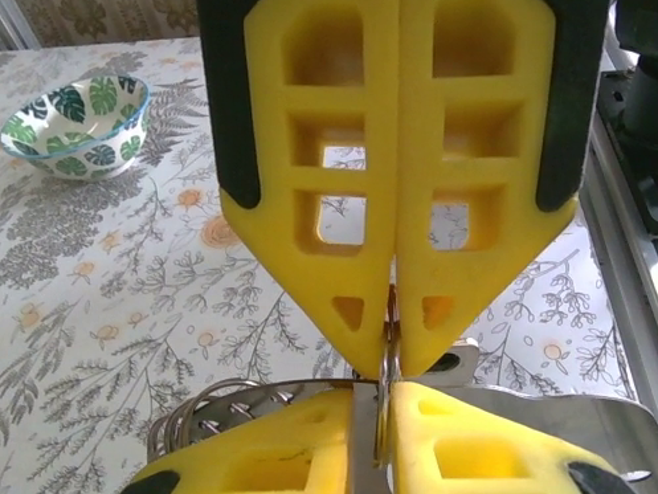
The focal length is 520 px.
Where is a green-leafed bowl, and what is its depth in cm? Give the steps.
Position in the image: (56, 129)
Endpoints: (3, 128), (146, 128)
Span in the image = 146 - 3 = 143 px
Actual span ≈ 11.9 cm
Distance = focal length * actual span / span in the image = 520 * 11.9 / 143 = 43.3 cm
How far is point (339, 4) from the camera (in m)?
0.065
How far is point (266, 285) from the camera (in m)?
0.341
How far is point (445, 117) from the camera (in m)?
0.073
